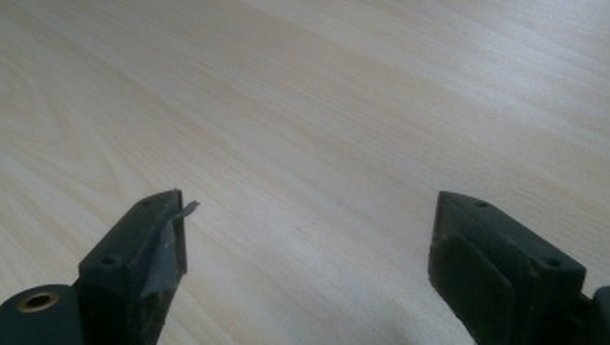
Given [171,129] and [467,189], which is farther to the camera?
[171,129]

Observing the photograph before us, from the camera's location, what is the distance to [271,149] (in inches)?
6.85

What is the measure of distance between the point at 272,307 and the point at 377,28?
0.155 metres

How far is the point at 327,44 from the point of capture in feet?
0.693

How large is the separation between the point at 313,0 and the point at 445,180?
0.133 metres

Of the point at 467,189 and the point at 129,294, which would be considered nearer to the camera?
the point at 129,294

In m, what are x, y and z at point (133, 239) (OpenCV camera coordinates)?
(-0.032, 0.013, 0.072)

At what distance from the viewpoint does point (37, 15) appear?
0.783 feet

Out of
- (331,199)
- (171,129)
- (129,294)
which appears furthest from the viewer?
(171,129)

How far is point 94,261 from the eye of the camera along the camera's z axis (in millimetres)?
65

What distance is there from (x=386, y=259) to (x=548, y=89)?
0.113 metres

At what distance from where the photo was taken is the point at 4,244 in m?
0.151

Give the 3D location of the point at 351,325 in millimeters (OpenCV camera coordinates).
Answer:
(15, 51, 132)

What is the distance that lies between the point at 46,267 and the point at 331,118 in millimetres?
133

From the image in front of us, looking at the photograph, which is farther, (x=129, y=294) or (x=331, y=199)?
(x=331, y=199)

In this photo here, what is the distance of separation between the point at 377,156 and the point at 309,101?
4.3 cm

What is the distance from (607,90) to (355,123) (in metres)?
0.110

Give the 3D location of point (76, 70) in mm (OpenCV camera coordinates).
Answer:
(-124, -56, 208)

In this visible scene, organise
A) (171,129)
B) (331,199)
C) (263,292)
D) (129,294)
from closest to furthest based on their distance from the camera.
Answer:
(129,294), (263,292), (331,199), (171,129)

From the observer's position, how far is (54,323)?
0.057 meters

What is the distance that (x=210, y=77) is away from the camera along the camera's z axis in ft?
0.659

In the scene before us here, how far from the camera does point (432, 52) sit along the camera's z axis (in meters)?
0.205

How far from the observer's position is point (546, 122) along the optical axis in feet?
0.584
